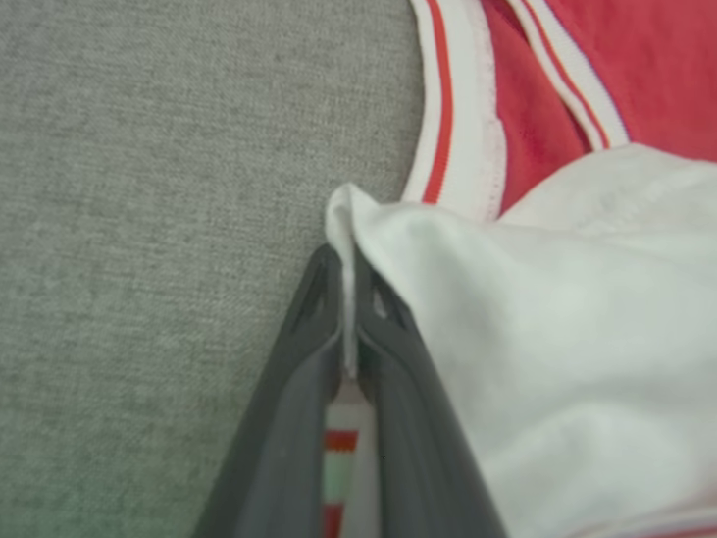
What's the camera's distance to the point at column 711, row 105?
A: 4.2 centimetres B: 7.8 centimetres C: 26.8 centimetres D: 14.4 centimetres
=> D: 14.4 centimetres
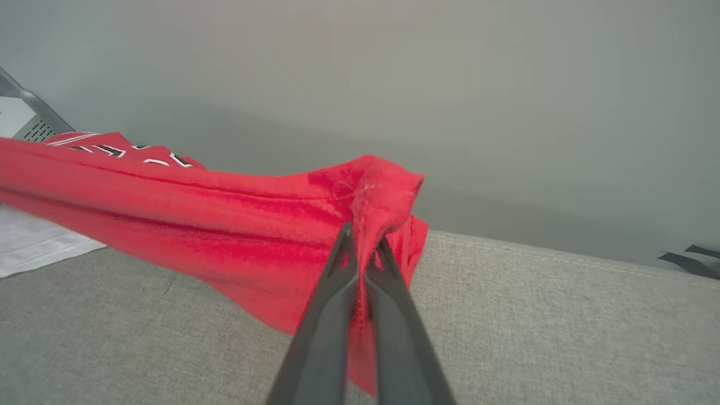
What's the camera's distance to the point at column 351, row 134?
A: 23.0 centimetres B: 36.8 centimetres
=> B: 36.8 centimetres
